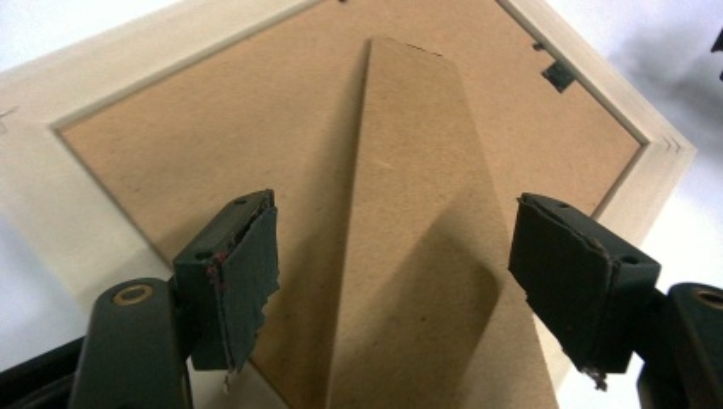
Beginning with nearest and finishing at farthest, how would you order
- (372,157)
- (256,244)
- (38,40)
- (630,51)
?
(256,244), (372,157), (38,40), (630,51)

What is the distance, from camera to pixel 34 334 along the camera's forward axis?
0.112 meters

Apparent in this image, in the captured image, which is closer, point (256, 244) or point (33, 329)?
point (256, 244)

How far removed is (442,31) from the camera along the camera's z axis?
7.07 inches

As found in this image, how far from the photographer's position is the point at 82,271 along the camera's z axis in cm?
10.4

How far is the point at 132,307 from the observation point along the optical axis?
0.061 metres

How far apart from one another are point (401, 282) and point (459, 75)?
11.2 centimetres

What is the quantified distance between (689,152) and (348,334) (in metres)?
0.220

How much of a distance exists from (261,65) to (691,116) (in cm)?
26.9

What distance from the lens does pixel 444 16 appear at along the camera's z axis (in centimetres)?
18.4

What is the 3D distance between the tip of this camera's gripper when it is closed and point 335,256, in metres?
0.025

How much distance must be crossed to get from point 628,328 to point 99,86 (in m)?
0.163

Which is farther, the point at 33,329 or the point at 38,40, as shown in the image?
the point at 38,40

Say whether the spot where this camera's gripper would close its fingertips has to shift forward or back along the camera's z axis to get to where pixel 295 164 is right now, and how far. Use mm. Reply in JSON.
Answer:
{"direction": "forward", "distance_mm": 25}

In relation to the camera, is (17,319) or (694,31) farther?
(694,31)

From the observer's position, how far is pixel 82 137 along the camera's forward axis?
0.396 feet

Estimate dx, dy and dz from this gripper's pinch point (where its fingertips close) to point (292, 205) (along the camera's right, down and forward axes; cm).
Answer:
(-3.4, -0.6, 1.8)

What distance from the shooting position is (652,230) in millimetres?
193

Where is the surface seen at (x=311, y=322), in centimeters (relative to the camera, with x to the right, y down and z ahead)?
(-1.4, 3.5, 10.8)

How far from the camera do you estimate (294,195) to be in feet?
0.437

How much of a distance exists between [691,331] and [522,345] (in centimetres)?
3.6

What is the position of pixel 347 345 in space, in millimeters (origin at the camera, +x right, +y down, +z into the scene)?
(-3, 30, 77)

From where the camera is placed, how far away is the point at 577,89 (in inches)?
7.59

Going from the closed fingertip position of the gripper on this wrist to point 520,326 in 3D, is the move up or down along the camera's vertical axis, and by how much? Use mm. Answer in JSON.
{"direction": "down", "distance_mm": 23}

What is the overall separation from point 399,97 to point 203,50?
78mm

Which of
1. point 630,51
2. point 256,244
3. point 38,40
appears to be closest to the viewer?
point 256,244

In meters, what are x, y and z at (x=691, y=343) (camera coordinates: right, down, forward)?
(0.047, 0.020, 0.052)
